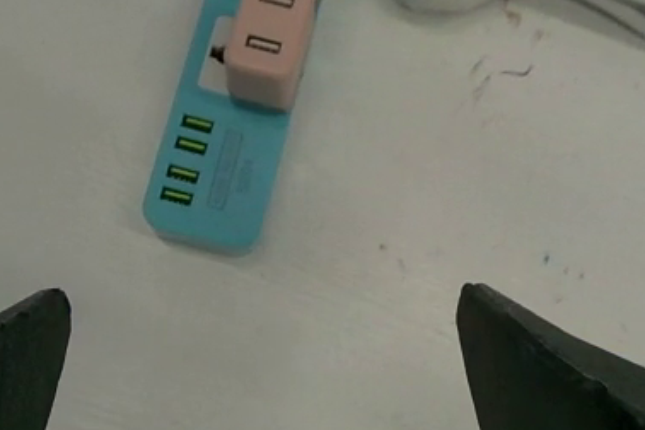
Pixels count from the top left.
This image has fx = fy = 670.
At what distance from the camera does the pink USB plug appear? 9.3 inches.
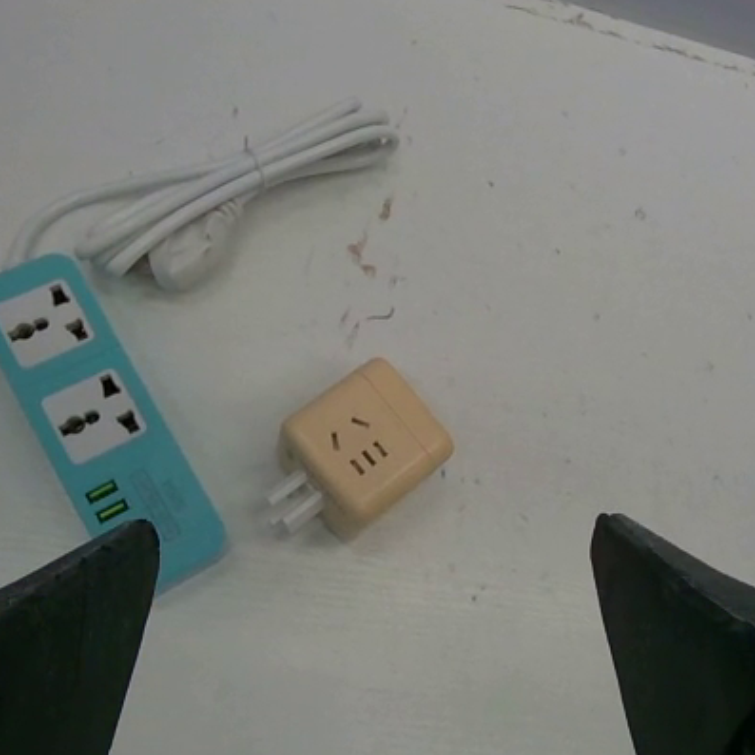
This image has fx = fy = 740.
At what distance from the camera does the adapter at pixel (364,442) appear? 12.3 inches.
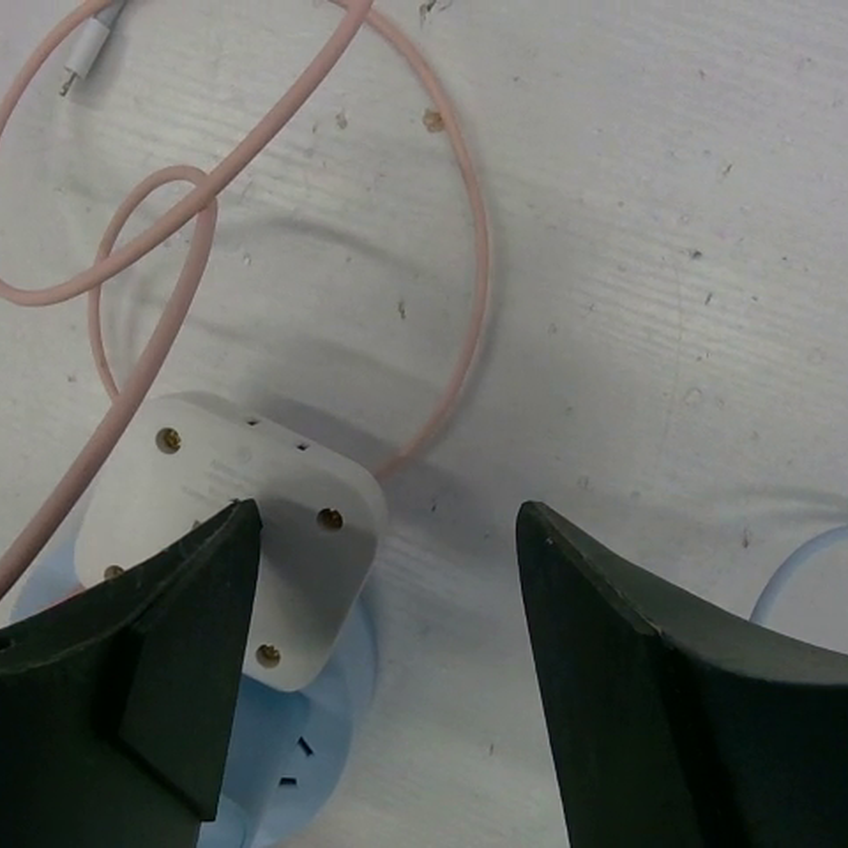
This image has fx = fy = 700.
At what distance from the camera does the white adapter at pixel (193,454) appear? 6.0 inches.
